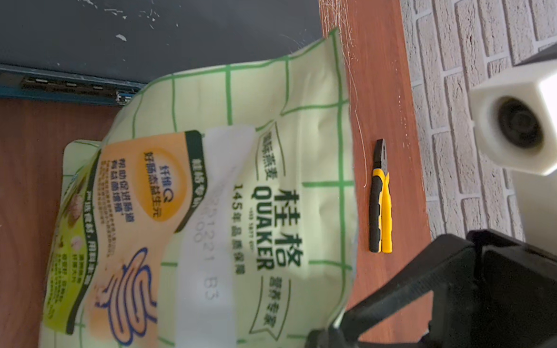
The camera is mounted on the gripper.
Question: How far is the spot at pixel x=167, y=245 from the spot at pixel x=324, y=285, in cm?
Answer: Approximately 6.1 centimetres

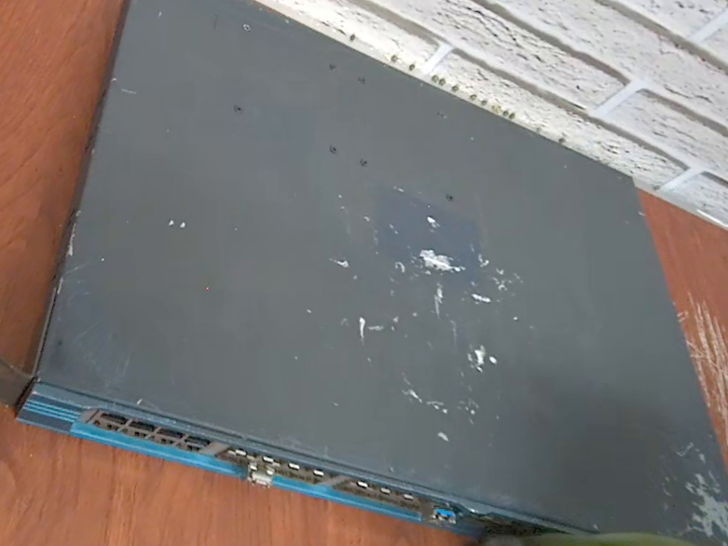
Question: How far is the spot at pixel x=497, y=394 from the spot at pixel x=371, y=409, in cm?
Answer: Approximately 8.8 centimetres

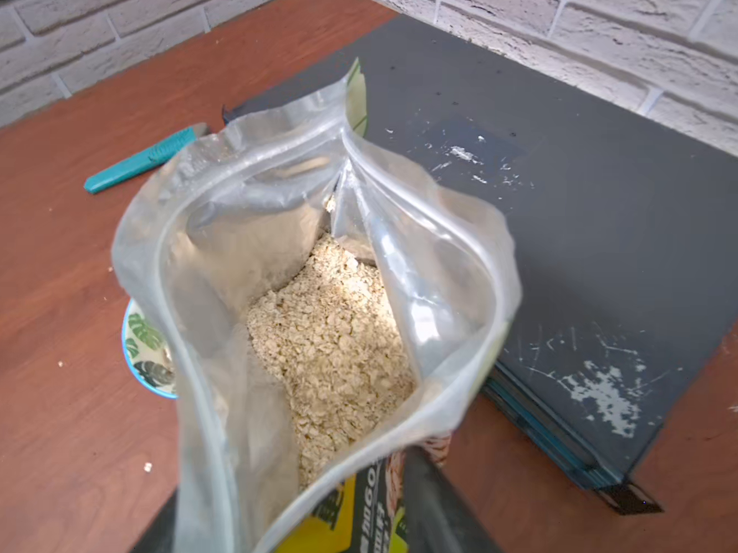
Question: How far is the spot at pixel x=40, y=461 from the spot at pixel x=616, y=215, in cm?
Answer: Approximately 48.2 centimetres

